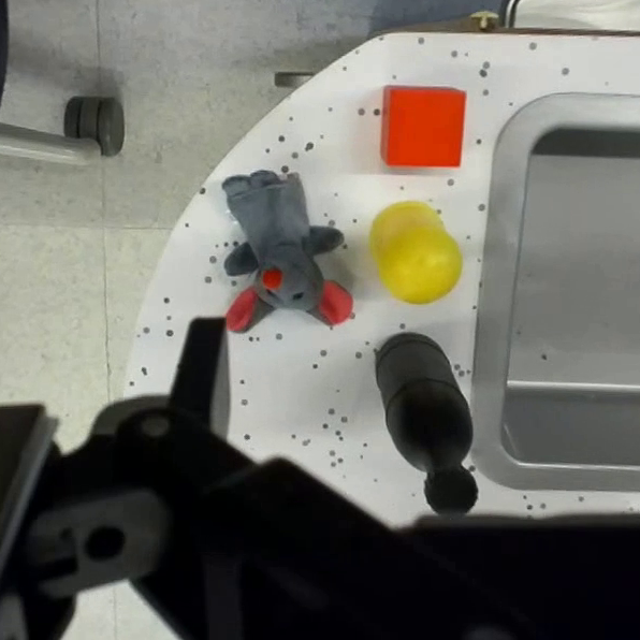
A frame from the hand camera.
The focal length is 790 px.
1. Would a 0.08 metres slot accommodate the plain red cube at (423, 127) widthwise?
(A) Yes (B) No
(A) Yes
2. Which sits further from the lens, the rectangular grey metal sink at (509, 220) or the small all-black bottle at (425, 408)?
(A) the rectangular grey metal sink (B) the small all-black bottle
(A) the rectangular grey metal sink
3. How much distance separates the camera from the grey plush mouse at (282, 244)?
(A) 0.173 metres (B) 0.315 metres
(B) 0.315 metres
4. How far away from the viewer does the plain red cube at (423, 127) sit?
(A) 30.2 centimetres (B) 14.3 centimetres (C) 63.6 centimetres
(A) 30.2 centimetres
